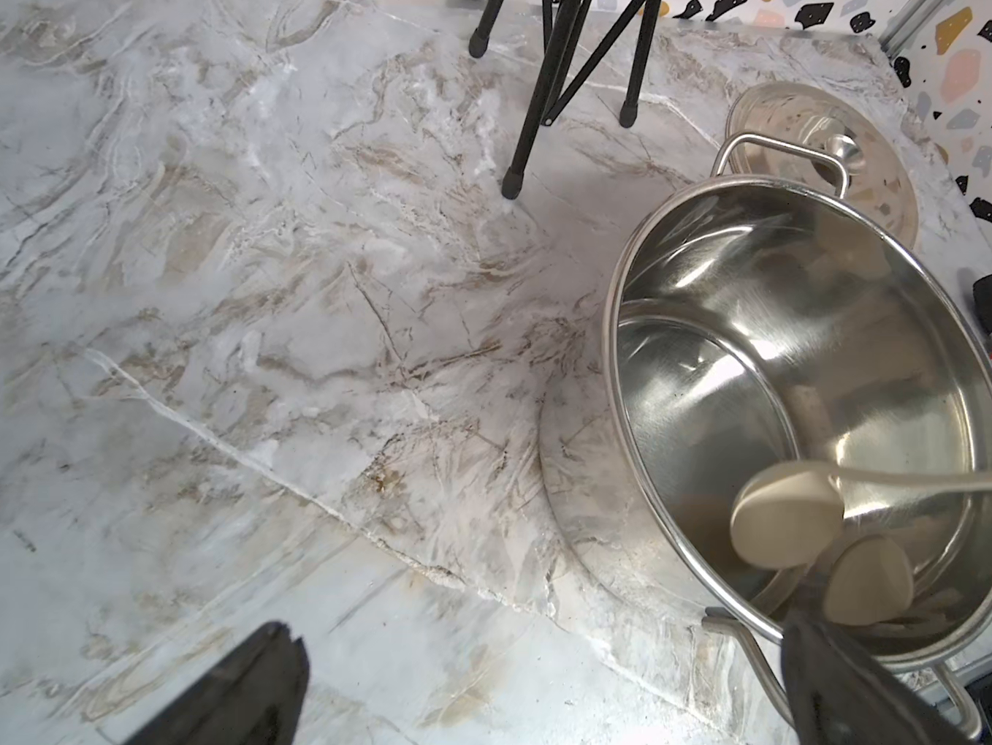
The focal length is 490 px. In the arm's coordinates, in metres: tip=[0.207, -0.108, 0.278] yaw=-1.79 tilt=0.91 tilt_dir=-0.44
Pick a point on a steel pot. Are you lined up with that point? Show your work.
Steel pot: pixel (783, 341)
Where the gripper would land if it went straight down: (436, 607)
Offset right in the image ≈ 0.275 m
Offset up in the image ≈ 0.195 m
Image right, in the arm's axes = (cos(yaw), sin(yaw)) = (cos(-1.79), sin(-1.79)) = (-0.217, -0.976)
Image up, in the arm's axes = (-sin(yaw), cos(yaw)) = (0.976, -0.217)
Move = offset right × image right + offset up × image up = 0.275 × (-0.217, -0.976) + 0.195 × (0.976, -0.217) = (0.131, -0.311) m
Target = tip + move = (0.207, -0.108) + (0.131, -0.311) = (0.338, -0.419) m
Distance to move = √(0.131² + (-0.311)²) = 0.337 m
Lined up (within 0.02 m)? 0.337 ≥ 0.02, so no
